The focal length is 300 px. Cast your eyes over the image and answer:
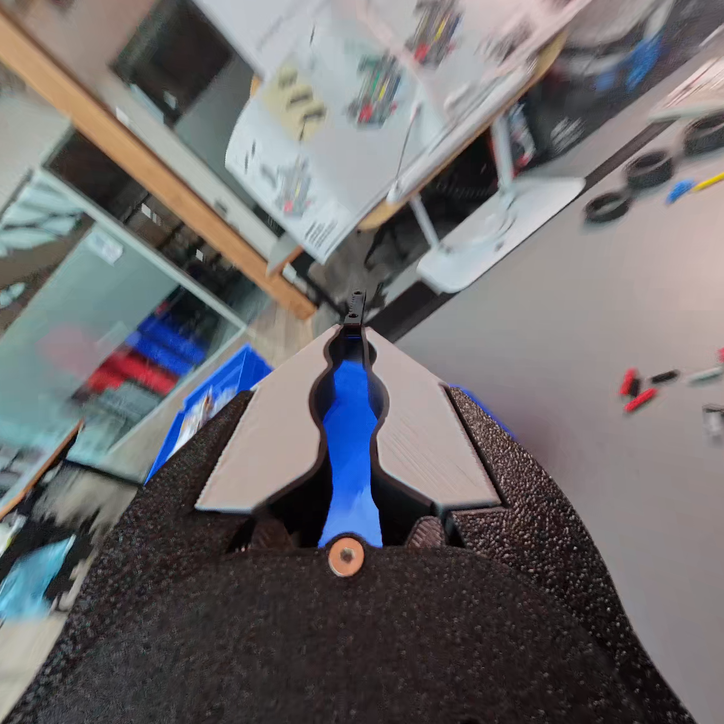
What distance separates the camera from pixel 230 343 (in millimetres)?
4093

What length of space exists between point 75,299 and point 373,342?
4859mm

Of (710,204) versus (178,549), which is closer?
(178,549)

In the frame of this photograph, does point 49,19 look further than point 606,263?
Yes

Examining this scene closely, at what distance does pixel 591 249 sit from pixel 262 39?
458mm

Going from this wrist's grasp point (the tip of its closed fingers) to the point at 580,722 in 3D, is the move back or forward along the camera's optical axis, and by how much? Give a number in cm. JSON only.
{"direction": "back", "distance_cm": 11.6}

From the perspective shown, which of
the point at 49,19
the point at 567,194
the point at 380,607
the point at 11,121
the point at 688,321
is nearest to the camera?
the point at 380,607

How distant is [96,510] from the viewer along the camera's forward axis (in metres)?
3.29

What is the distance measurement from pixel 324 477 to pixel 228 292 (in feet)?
15.88

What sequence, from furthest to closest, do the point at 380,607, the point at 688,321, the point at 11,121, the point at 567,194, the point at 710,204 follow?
the point at 11,121 → the point at 567,194 → the point at 710,204 → the point at 688,321 → the point at 380,607

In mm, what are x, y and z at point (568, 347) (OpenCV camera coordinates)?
(196, -14, 288)

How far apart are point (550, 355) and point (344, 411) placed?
0.877 ft

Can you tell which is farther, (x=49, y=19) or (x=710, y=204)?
(x=49, y=19)

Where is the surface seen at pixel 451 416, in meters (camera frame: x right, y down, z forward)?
(0.025, 0.015, 0.086)

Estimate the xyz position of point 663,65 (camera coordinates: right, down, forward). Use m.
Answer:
(0.426, -0.418, 0.428)

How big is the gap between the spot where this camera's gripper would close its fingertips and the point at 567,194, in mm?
444

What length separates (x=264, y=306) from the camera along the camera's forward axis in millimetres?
4169

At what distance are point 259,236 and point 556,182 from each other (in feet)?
11.83

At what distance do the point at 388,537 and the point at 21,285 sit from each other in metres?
5.07

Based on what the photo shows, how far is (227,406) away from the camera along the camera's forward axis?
88 mm

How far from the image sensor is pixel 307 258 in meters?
1.72

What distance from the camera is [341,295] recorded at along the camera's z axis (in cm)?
262.6

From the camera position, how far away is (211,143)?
9.948ft

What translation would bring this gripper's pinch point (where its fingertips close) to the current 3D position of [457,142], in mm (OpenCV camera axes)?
(115, -249, 213)

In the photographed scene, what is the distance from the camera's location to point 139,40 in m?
2.57

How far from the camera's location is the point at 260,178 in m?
0.41

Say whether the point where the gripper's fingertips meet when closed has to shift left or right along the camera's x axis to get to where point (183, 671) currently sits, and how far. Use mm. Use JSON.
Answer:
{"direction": "left", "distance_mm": 24}
